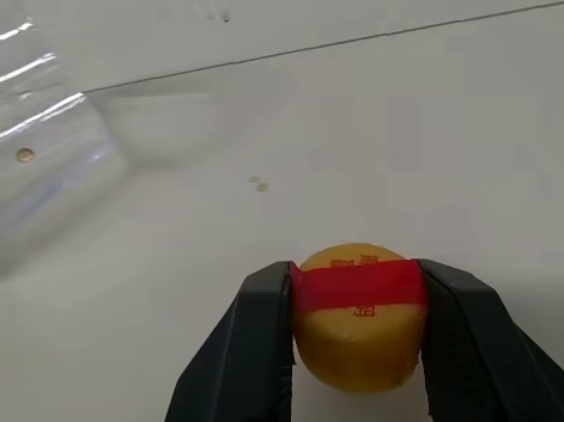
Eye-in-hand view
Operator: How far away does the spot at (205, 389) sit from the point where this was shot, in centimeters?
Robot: The estimated depth of the spot at (205, 389) from the camera is 6.3 cm.
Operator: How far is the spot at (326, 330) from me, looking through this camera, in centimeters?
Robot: Looking through the camera, the spot at (326, 330) is about 8.1 cm away.
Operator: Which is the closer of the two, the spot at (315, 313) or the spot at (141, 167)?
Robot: Of the spot at (315, 313) and the spot at (141, 167), nearest the camera position is the spot at (315, 313).
